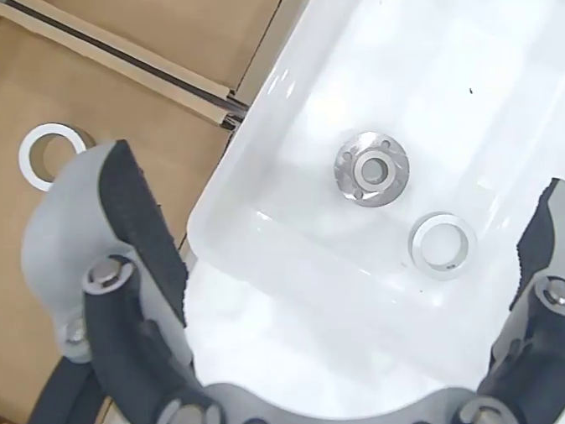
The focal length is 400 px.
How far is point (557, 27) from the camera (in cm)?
31.3
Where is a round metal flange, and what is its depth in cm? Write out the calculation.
Position in the image: (370, 170)
Opposite edges: (340, 151), (404, 188)
Apparent size = √((404 - 340)² + (188 - 151)²) = 74 px
Physical size ≈ 5.6 cm
Distance from the camera = focal length × physical size / apparent size = 400 × 5.6 / 74 = 30.3 cm
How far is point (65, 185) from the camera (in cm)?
8.2
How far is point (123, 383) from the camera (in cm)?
6.3
